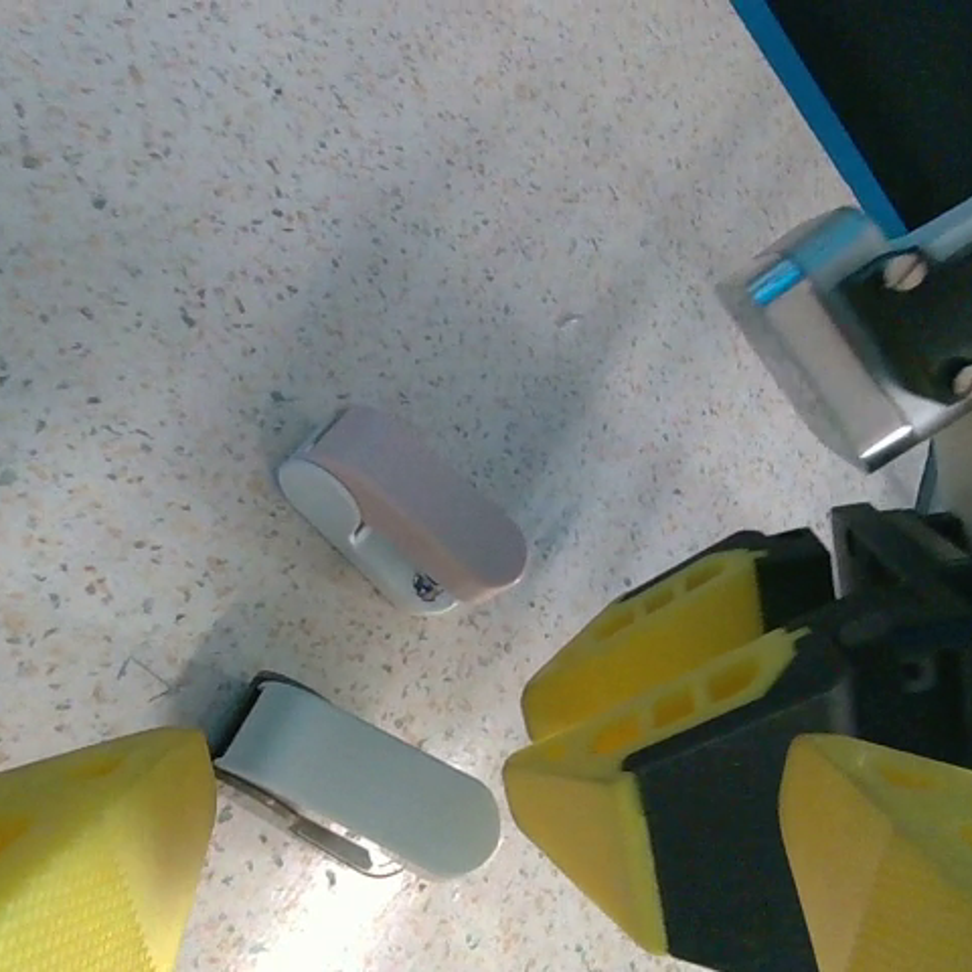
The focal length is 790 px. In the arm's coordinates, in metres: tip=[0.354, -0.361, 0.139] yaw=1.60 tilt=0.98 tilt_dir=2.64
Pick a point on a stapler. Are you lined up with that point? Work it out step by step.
Stapler: pixel (367, 786)
Where the gripper would land, going straight down: (182, 758)
Error right in the picture ~ 0.030 m
Error up in the picture ~ -0.005 m
Picture right, in the arm's axes = (cos(yaw), sin(yaw)) = (cos(1.60), sin(1.60)) = (-0.029, 1.000)
Picture up, in the arm's axes = (-sin(yaw), cos(yaw)) = (-1.000, -0.029)
Move = error right * picture right + error up * picture up = 0.030 * (-0.029, 1.000) + (-0.005) * (-1.000, -0.029) = (0.004, 0.030) m
Target = tip + move = (0.354, -0.361) + (0.004, 0.030) = (0.358, -0.331) m
Distance to move = sqrt(0.004**2 + 0.030**2) = 0.030 m
Lined up (within 0.02 m)? 0.030 >= 0.02, so no
